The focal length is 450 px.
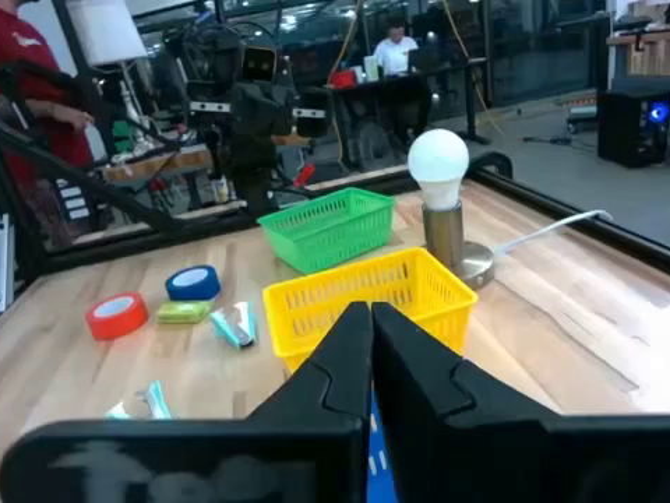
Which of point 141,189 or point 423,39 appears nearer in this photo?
point 141,189

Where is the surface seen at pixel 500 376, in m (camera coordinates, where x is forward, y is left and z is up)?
(0.333, -0.122, -0.092)

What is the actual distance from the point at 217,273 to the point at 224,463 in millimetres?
592

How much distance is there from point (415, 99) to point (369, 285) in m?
3.737

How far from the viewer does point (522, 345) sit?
0.360 meters

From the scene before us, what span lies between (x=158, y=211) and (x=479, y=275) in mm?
510

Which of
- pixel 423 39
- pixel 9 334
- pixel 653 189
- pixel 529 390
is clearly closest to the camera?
pixel 529 390

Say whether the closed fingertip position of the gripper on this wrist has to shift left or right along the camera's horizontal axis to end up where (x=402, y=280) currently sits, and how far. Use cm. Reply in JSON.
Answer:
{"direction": "right", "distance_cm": 5.4}

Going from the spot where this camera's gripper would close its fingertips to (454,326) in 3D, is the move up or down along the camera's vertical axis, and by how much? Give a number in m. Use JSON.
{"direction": "down", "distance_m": 0.038}

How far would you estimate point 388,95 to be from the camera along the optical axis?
3.803 meters

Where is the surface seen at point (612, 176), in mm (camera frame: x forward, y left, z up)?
(2851, -1751, 472)

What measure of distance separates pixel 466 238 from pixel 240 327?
297 mm

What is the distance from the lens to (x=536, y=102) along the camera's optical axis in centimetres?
416.2

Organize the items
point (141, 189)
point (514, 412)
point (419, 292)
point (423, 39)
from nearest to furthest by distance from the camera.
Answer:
point (514, 412) < point (419, 292) < point (141, 189) < point (423, 39)

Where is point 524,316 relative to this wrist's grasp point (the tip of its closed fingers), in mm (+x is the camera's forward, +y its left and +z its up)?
(288, -155, -38)

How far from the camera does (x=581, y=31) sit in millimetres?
3964

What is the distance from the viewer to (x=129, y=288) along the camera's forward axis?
0.609 m

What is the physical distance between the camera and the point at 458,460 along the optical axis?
2.14 inches

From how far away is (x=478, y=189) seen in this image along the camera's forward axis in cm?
72.4

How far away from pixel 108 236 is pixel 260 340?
46.9 cm

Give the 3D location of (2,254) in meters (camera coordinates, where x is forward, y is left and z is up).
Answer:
(0.650, 0.480, -0.005)

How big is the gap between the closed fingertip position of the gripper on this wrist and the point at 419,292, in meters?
0.329

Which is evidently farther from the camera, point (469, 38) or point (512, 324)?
point (469, 38)

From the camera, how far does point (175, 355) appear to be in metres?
0.439

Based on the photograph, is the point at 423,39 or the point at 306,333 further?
the point at 423,39

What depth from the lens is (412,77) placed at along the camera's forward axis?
3.736 m

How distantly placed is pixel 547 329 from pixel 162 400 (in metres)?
0.315
